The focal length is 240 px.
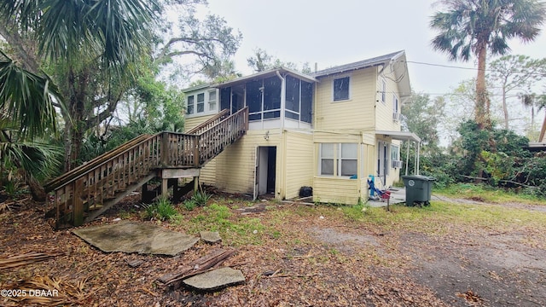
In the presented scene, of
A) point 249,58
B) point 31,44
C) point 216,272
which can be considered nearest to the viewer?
point 216,272

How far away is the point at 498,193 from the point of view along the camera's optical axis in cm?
1167

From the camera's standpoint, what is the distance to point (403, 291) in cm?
311

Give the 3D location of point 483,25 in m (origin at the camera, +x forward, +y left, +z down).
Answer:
(13.56, -12.10, -7.39)

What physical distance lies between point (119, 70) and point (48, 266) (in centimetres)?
372

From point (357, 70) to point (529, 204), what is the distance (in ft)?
29.6

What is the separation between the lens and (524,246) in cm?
501

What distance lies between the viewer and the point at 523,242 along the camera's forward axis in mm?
5211

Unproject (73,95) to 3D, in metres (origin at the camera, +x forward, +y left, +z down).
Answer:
(9.09, 7.68, -2.25)

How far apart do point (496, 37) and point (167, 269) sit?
64.6 feet

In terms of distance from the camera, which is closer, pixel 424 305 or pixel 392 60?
pixel 424 305

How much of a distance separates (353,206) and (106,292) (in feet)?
23.3

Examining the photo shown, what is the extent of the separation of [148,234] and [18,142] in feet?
12.8

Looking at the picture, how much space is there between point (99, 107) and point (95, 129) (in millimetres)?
2868

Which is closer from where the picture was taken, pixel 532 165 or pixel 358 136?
pixel 358 136

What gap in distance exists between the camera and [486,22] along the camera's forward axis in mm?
13453

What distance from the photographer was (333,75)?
10.6m

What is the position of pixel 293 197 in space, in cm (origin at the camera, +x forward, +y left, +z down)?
(963, -82, 180)

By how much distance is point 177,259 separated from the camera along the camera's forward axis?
3.80m

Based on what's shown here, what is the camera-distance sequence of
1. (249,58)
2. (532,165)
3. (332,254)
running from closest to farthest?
(332,254) < (532,165) < (249,58)

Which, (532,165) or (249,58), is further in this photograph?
(249,58)

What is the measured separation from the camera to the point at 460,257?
4.36 metres

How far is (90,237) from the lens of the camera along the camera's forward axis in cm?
466
